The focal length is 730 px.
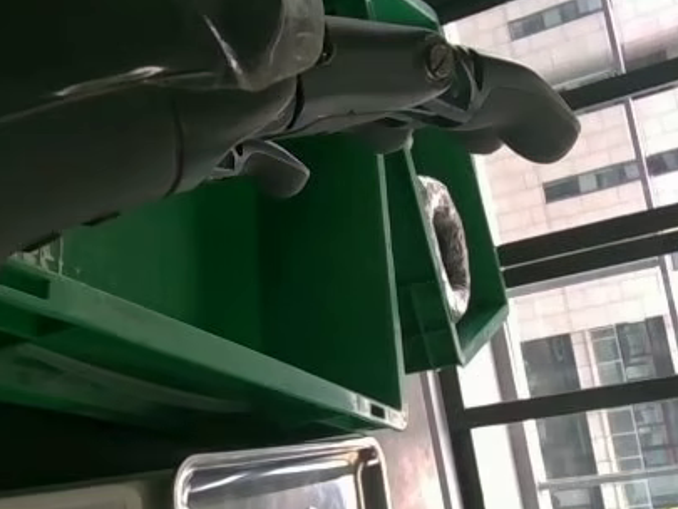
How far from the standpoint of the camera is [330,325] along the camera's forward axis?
1.679 feet

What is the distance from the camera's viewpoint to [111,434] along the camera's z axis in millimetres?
394

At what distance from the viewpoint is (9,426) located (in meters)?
0.346

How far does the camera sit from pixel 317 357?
1.655 ft
